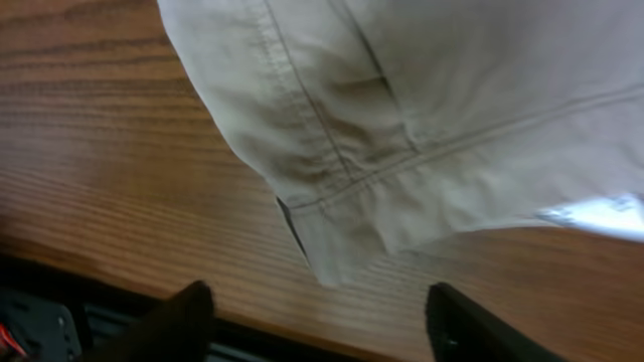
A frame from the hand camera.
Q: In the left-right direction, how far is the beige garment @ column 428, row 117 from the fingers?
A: 43mm right
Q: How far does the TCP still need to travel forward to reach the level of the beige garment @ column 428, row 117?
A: Approximately 55mm
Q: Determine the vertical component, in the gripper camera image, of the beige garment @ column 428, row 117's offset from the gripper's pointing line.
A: 40mm up
